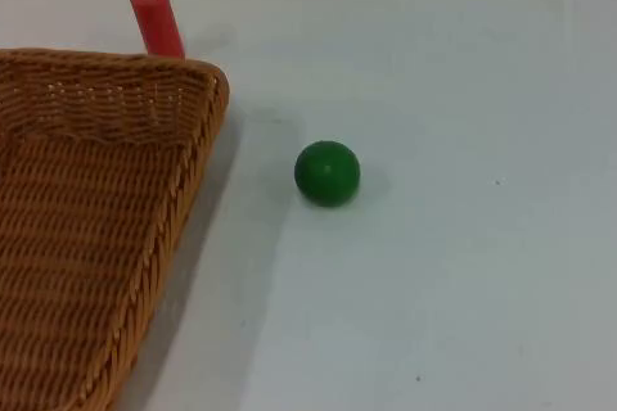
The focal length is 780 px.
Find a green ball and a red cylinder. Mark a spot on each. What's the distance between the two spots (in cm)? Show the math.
Green ball: at (325, 171), depth ~ 49.3 cm
Red cylinder: at (154, 23), depth ~ 59.8 cm
Offset across the image ~ 18.2 cm
Depth offset = 59.8 - 49.3 = 10.5 cm
Distance = sqrt(offset across the image**2 + depth offset**2) = sqrt(18.2**2 + 10.5**2) = 21.0 cm
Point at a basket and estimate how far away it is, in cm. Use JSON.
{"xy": [197, 174], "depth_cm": 48.3}
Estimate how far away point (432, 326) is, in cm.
45.2
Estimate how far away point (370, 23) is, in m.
0.667
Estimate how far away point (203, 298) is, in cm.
47.4
